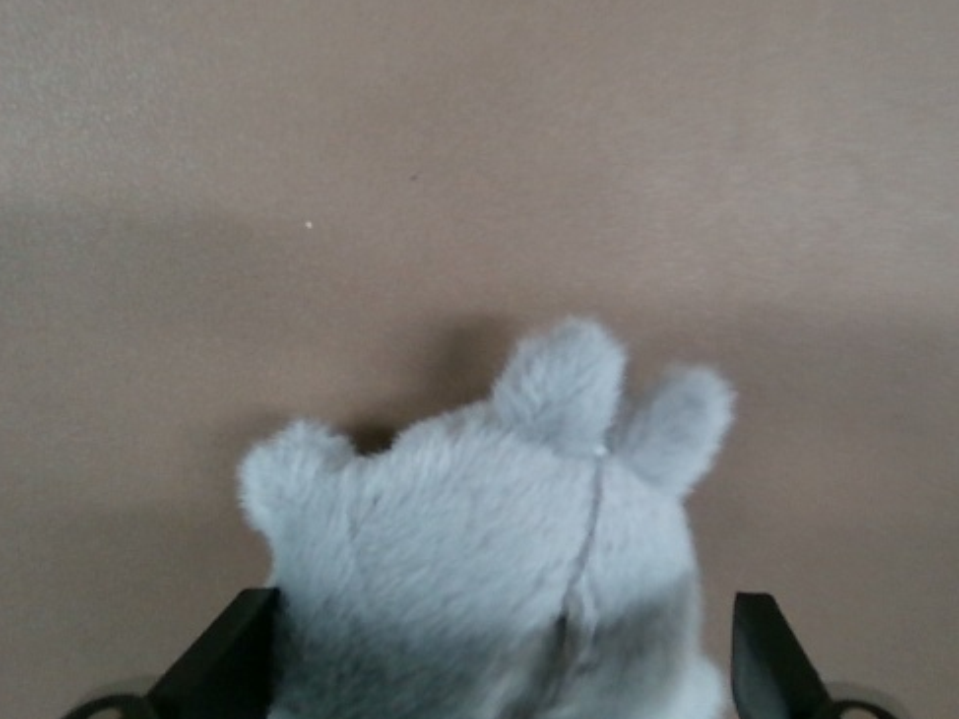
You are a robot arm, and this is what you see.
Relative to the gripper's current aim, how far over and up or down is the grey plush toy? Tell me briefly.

The offset is 0.1cm left and 1.8cm up.

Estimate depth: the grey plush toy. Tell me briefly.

I'd say 13.1cm.

